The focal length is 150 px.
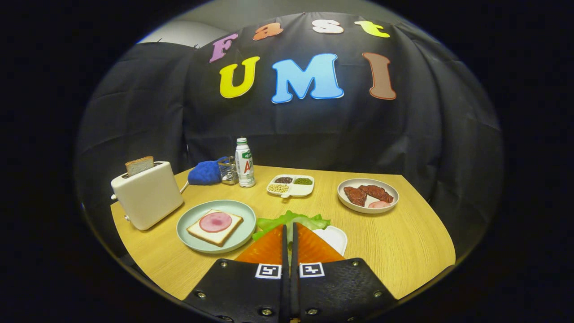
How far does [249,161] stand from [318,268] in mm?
506

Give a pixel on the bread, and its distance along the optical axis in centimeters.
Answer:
(215, 227), 29.0 centimeters

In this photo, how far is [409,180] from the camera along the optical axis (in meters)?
0.584

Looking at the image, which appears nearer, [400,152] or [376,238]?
[376,238]

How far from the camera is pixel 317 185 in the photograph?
560 millimetres

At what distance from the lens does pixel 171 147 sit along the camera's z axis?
882mm

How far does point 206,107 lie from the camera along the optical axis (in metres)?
0.819

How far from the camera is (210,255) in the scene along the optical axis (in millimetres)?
217

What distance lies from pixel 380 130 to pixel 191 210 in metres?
0.807

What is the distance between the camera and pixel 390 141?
57.1cm

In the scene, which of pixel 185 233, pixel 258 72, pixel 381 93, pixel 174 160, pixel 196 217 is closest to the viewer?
pixel 185 233

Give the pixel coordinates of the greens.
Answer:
(293, 218)

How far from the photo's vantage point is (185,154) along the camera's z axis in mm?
1042

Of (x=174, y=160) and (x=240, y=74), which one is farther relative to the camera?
(x=174, y=160)

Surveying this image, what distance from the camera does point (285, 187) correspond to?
0.520 m

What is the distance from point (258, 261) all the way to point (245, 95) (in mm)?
868

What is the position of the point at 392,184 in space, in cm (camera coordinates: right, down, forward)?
(42.8, 8.2, 51.5)

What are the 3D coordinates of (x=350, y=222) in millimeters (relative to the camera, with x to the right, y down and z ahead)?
(152, 163, 331)

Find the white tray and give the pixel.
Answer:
[335, 237]
